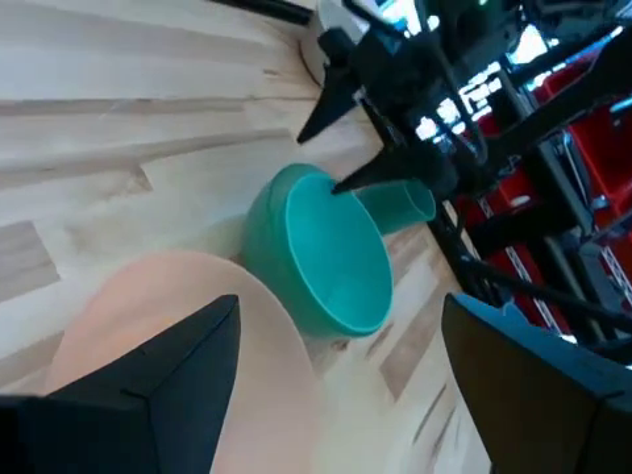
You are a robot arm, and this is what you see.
Comparing the spot at (x=159, y=92) with the spot at (x=263, y=42), the nearer to the camera is the spot at (x=159, y=92).
The spot at (x=32, y=129) has a depth from the camera of 289 mm.
The vector from the spot at (x=393, y=107) to the spot at (x=159, y=92) has a length of 219 mm.
Seen from the camera, the spot at (x=393, y=107) lies at a depth of 369 mm.
distance from the spot at (x=161, y=369) to the spot at (x=263, y=42) is roughly 609 mm
The 3D distance between the spot at (x=70, y=115) and the spot at (x=32, y=129) comes to 36 mm.
Measured from the camera, the spot at (x=70, y=115) is 318 mm away.
Comparing the spot at (x=328, y=232) and the spot at (x=161, y=369), the smaller distance from the camera belongs to the spot at (x=161, y=369).
